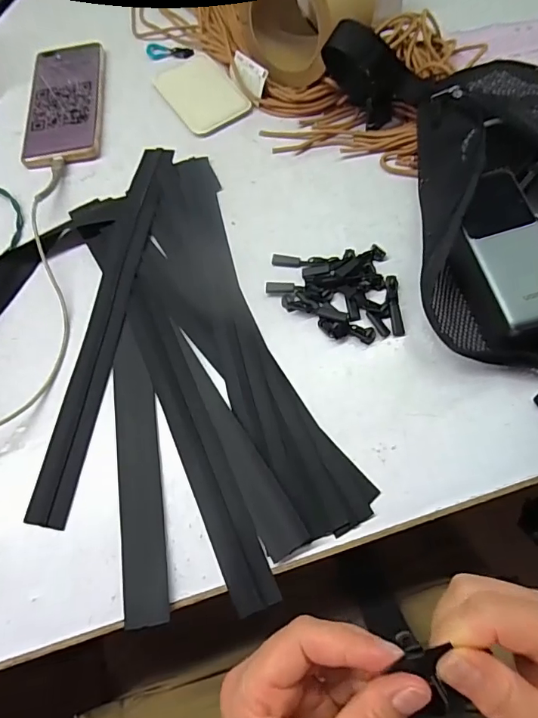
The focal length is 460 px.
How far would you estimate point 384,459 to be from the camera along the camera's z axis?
0.332 metres

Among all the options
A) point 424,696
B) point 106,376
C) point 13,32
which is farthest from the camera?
point 13,32

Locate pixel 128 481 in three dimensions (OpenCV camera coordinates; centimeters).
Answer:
(-10.2, 8.8, 33.4)

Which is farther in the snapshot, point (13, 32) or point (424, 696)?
point (13, 32)

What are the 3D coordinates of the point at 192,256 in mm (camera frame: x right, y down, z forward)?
(-67, -90, 404)

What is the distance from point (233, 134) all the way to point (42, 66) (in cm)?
24.3

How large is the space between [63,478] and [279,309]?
0.209 metres

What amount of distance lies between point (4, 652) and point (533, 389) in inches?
15.99

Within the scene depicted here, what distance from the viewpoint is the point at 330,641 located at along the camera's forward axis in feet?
0.688

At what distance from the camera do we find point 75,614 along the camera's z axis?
11.93 inches

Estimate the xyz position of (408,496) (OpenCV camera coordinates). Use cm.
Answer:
(9.7, 9.5, 32.1)

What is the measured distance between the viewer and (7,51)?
53.9 cm

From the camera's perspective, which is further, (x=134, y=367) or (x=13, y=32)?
(x=13, y=32)

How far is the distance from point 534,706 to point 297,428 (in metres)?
0.196

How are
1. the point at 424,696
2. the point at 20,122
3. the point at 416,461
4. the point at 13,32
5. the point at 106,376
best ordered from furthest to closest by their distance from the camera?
the point at 13,32 > the point at 20,122 > the point at 106,376 > the point at 416,461 > the point at 424,696

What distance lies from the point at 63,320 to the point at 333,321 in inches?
8.86

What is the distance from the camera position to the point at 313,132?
45.1 centimetres

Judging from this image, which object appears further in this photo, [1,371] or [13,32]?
[13,32]

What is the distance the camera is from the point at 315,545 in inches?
12.30

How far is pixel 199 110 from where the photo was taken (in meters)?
0.466

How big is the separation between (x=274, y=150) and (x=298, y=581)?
16.81 inches

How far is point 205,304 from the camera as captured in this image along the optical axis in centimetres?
38.1

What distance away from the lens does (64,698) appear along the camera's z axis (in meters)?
0.715
